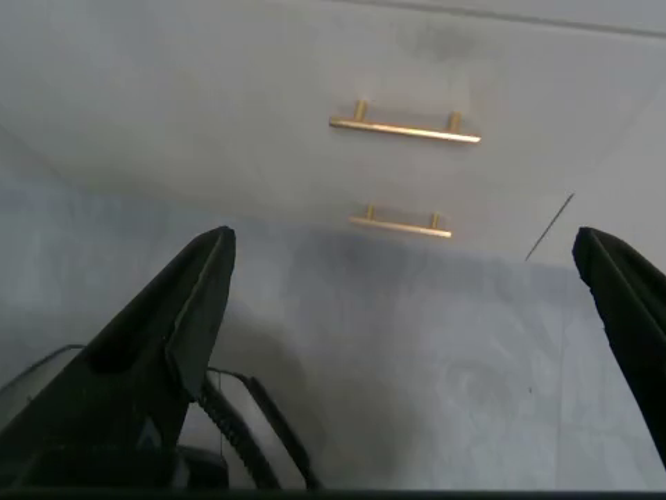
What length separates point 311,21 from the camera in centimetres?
37.3

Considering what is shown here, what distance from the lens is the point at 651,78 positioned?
341 mm

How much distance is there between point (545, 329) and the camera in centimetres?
71.9

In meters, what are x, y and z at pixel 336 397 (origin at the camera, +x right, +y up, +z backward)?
(0.008, -0.236, -0.727)

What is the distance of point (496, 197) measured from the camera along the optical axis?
1.831ft

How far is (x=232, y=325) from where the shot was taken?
0.802 meters

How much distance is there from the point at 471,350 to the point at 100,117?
62.4 cm

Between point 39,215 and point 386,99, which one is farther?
point 39,215

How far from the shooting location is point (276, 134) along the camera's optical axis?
53.6 centimetres

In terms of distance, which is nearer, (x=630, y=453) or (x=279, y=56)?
(x=279, y=56)

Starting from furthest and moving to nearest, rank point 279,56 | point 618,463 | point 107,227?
point 107,227, point 618,463, point 279,56

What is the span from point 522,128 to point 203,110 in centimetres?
34.8

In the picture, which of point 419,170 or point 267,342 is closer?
point 419,170

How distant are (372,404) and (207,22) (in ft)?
1.856

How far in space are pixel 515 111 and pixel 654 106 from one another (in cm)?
11.6

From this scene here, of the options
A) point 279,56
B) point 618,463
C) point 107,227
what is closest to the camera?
point 279,56

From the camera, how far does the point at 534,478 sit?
639mm

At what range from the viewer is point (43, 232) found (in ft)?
3.046

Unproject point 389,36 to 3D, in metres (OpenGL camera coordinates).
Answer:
(0.047, 0.175, -0.367)

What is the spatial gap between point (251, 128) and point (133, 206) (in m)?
0.489

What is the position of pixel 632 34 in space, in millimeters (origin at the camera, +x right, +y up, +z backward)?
(219, 158, -310)

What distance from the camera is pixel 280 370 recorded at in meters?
0.756

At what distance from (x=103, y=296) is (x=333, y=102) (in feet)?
2.042
